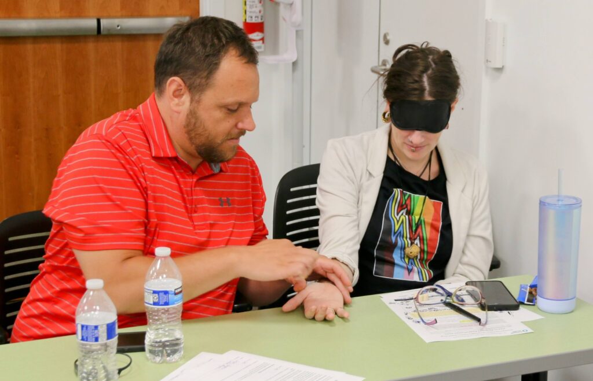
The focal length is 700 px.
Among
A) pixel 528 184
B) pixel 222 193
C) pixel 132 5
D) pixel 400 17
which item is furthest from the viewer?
pixel 132 5

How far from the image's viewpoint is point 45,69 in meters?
3.56

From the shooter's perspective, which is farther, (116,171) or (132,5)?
(132,5)

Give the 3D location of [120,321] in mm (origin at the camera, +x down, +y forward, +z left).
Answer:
(321, 1711, 431)

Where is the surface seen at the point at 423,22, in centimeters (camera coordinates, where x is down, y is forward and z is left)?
(-68, 283, -52)

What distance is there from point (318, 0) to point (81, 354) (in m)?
2.79

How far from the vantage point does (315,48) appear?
384 centimetres

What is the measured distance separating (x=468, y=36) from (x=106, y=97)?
2.05m

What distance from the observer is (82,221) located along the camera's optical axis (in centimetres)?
158

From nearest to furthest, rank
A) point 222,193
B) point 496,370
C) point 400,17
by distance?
point 496,370 → point 222,193 → point 400,17

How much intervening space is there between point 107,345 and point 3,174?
8.13ft

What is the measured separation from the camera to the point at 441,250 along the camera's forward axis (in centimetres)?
219

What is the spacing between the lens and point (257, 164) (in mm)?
4086

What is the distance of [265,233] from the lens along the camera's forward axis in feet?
6.73

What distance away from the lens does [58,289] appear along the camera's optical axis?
5.67 feet

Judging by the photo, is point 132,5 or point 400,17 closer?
point 400,17

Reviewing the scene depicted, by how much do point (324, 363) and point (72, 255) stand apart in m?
0.69

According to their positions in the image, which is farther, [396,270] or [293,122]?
[293,122]

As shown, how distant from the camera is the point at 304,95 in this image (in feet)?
12.8

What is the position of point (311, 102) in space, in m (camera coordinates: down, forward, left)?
(-0.50, 3.90, -0.09)

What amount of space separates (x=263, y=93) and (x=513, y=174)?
1954mm

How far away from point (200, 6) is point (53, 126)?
1012mm

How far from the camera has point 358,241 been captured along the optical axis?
7.02 feet
